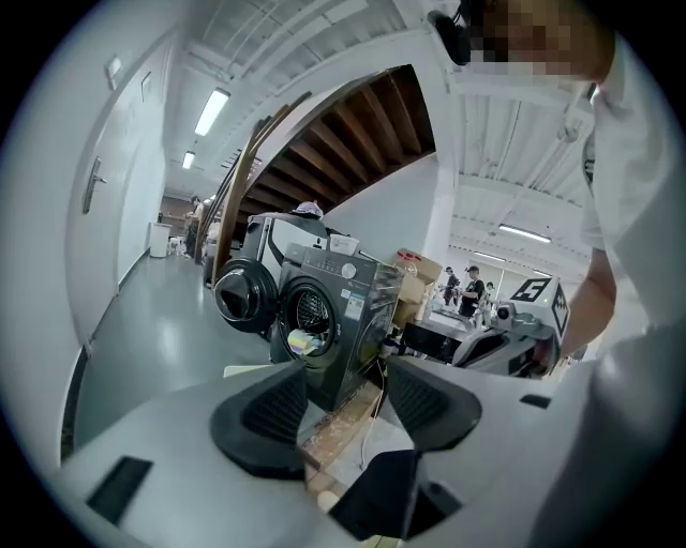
- How far is the surface at column 383, row 367 located from the surface at column 269, row 381?
- 1.30 metres
- Tell me how far into the scene the surface at column 269, row 381 sits, measured from the camera.
- 0.06 metres
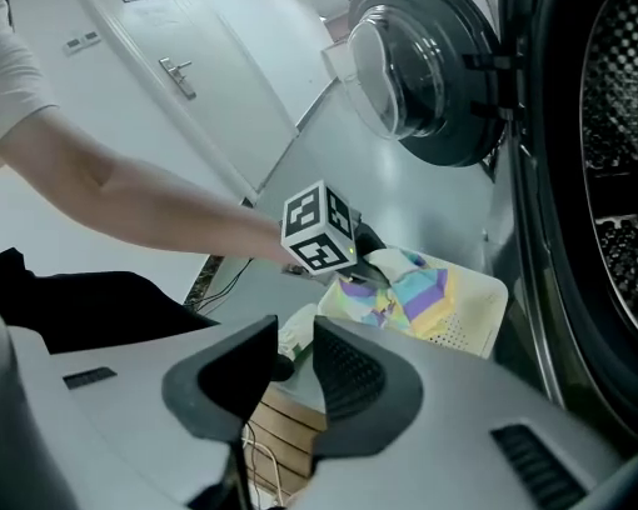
- How far is the surface at column 297, row 135 located from the surface at column 219, row 223?
- 1.98 metres
- Tell me how far into the scene the surface at column 297, row 135 sits, measured from the camera.
- 1.75 metres
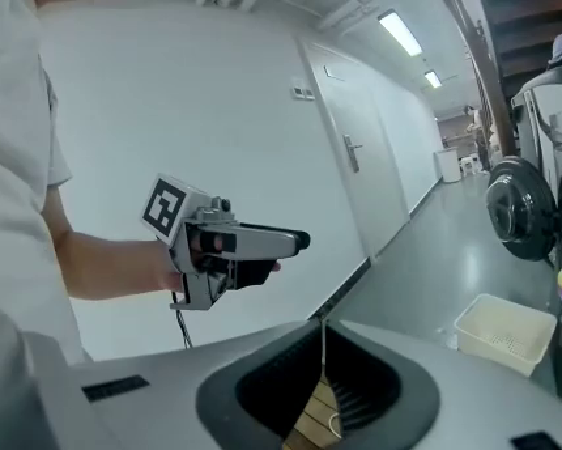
- How far is the surface at column 390, row 132 located from the surface at column 273, row 97?
- 1.76 metres
- Tell me how far into the scene the surface at column 382, row 207 sits, measured from the camera.
- 1.79 metres
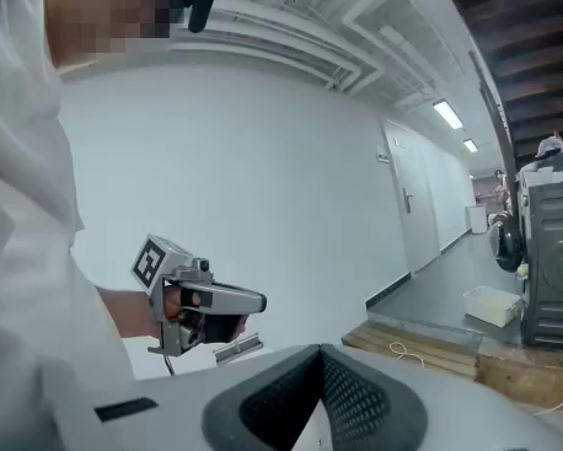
- How far is the surface at column 411, row 311 located from the surface at column 200, row 266?
- 1.62 metres
- Tell me how far into the scene the surface at column 252, row 173 sits, measured from the camera.
- 1.26 metres
